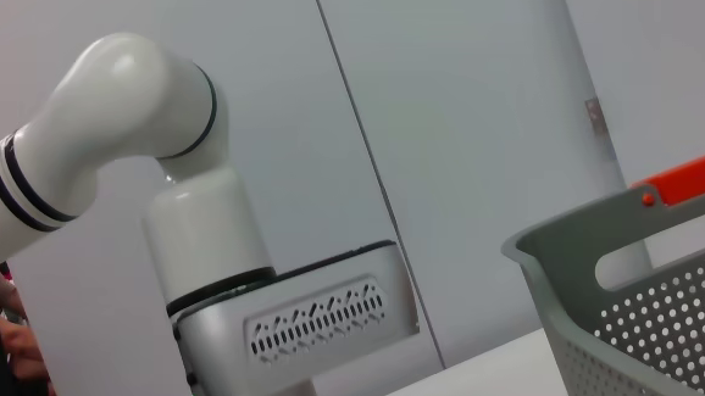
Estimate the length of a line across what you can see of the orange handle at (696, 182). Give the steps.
True size ≈ 2.4 cm
Edges: (689, 162), (701, 194)
Size in the image = sqrt((701 - 689)^2 + (194 - 162)^2) = 34 px
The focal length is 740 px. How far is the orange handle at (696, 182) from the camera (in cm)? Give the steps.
Depth = focal length * true size / size in the image = 740 * 2.4 / 34 = 52.2 cm
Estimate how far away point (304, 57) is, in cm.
80.3
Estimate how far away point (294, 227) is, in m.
0.81
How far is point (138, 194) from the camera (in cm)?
78.8
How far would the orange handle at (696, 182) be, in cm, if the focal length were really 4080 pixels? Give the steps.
Depth = focal length * true size / size in the image = 4080 * 2.4 / 34 = 288.0 cm
